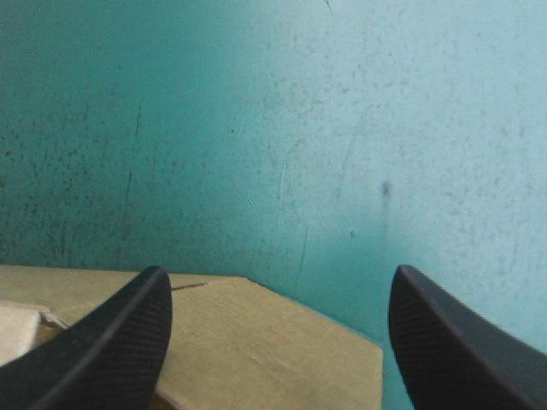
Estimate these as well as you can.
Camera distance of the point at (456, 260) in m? about 0.270 m
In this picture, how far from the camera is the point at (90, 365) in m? about 0.074 m
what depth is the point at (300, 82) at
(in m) about 0.308 m
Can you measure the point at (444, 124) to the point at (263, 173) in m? about 0.127 m
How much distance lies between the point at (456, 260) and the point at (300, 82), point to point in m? about 0.161 m
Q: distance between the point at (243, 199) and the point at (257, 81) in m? about 0.089 m
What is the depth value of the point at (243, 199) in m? about 0.307 m
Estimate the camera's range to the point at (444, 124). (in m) about 0.281 m
